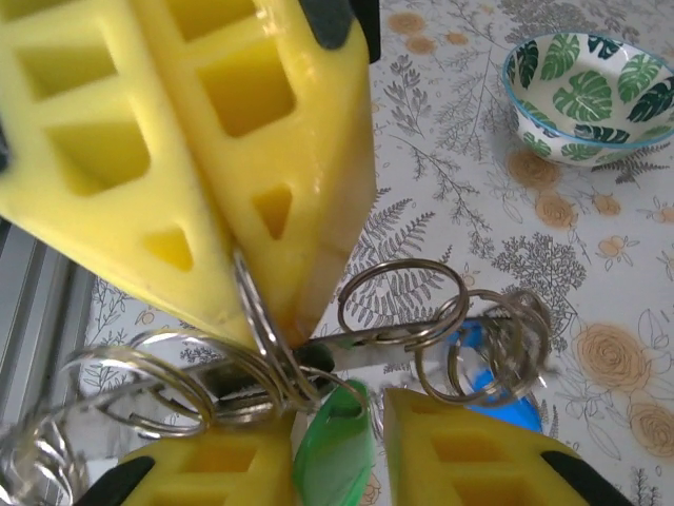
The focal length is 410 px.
The leaf-patterned bowl at (585, 91) appears at a camera distance of 329 mm.
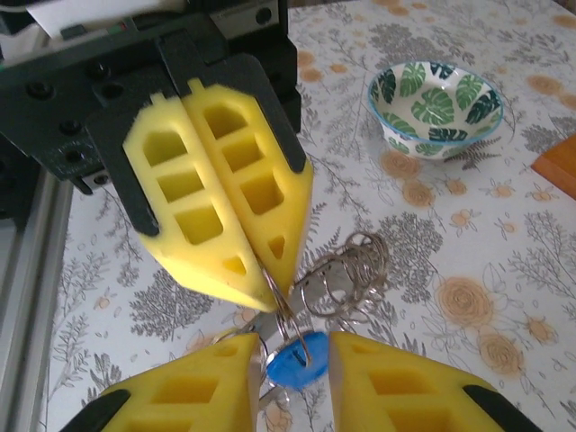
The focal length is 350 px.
The blue key at (292, 371) appears at a camera distance of 105 mm.
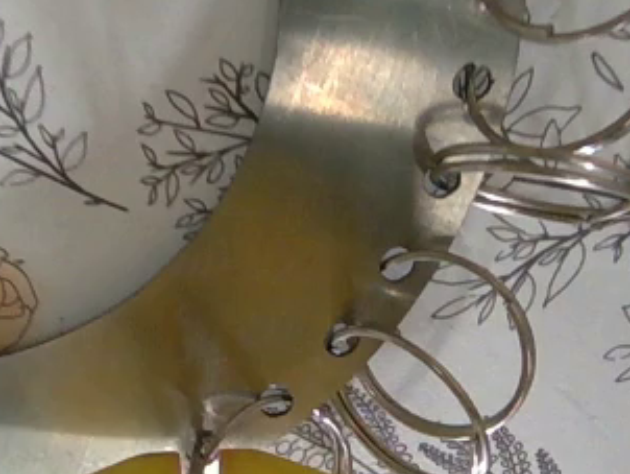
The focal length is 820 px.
The surface at (510, 49) appears at a camera distance of 93 mm.
